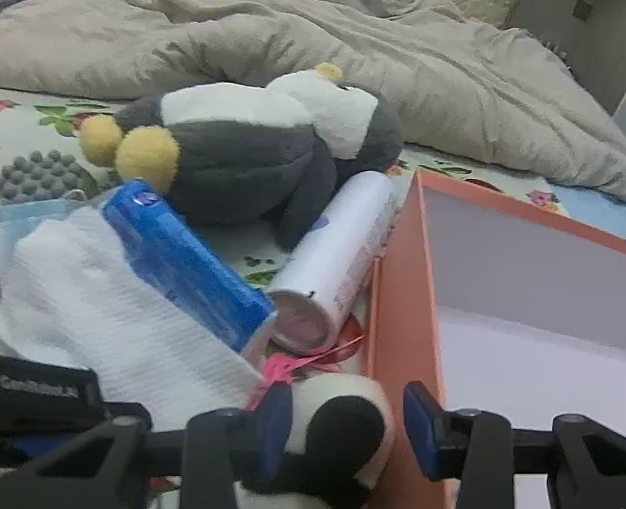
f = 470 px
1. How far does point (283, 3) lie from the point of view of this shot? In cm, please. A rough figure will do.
Around 73 cm.
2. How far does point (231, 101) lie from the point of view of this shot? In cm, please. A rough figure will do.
Around 37 cm.
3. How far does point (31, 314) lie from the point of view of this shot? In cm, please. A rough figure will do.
Around 25 cm.
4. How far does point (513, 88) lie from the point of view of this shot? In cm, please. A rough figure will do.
Around 78 cm.
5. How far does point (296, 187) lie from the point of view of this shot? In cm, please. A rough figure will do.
Around 39 cm.
